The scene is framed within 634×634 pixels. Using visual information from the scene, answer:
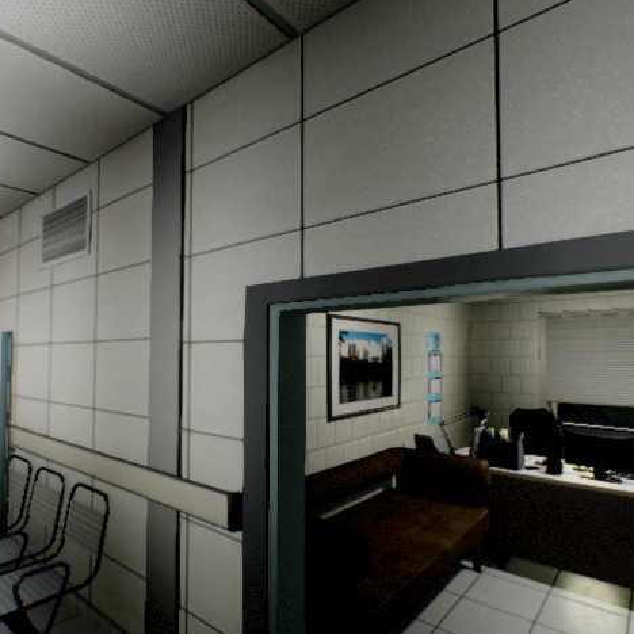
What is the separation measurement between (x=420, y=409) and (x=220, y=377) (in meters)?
3.35

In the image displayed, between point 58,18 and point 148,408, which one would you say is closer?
point 58,18

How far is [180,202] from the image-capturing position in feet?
8.12

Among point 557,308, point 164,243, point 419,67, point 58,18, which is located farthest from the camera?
point 557,308

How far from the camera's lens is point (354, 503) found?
12.5ft

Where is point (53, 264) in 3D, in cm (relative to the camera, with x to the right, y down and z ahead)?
(-224, -43, 357)

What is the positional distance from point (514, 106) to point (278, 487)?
1.71 meters

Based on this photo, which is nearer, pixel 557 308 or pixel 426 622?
pixel 426 622

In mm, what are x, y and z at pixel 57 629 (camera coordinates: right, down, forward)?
(-1760, 2118, 2728)

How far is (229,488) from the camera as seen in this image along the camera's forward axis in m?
2.11

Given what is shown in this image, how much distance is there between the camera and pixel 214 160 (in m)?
2.36

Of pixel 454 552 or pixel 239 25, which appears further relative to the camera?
pixel 454 552

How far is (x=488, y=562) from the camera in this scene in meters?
3.89

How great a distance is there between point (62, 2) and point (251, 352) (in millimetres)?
1642

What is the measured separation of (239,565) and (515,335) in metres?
5.17

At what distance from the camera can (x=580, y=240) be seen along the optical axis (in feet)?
4.20

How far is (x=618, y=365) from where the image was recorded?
17.6 ft

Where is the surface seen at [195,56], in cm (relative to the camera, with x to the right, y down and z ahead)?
(-59, -124, 212)

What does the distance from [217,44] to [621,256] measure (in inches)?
73.6

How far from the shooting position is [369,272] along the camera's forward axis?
5.53 feet

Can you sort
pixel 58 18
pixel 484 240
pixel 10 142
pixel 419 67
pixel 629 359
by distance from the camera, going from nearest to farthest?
pixel 484 240
pixel 419 67
pixel 58 18
pixel 10 142
pixel 629 359

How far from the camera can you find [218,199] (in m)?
2.31

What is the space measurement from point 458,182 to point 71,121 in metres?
2.40
